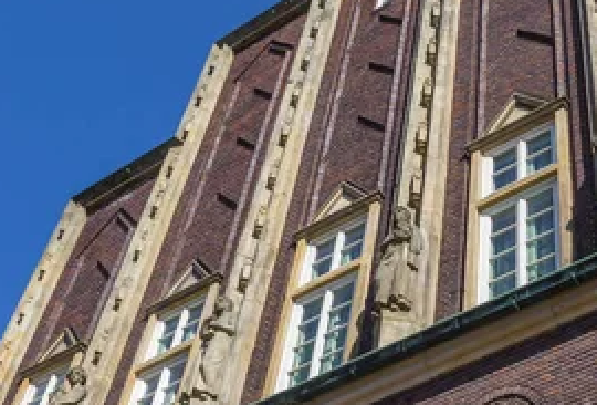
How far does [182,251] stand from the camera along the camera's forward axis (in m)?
19.1

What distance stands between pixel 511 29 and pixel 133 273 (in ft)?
22.0

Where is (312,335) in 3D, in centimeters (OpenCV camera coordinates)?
(17, 159, 1480)

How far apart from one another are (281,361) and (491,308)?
368 centimetres

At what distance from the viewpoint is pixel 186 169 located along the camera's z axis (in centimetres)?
2117

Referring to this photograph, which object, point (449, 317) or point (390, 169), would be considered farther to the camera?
point (390, 169)

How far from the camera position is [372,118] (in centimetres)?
1821

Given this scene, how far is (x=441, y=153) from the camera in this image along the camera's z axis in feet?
51.4

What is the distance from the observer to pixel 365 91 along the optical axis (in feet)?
63.0

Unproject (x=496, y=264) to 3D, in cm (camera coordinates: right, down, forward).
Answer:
(219, 68, 1354)

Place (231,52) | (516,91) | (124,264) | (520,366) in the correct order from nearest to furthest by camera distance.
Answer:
(520,366), (516,91), (124,264), (231,52)

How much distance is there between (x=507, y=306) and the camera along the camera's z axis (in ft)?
37.8

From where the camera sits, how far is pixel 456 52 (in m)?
17.8

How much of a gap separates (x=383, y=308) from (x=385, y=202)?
301cm

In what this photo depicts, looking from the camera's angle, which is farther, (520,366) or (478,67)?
(478,67)

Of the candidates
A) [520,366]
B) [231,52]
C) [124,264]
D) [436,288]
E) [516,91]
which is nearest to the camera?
[520,366]

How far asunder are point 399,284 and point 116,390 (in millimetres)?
5179

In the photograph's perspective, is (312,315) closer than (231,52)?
Yes

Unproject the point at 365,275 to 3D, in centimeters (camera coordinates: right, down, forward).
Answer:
(81, 88, 1476)

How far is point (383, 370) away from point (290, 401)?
111 cm

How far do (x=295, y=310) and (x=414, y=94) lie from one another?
356 centimetres

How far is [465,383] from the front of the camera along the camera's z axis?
452 inches

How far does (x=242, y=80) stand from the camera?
23.4 metres
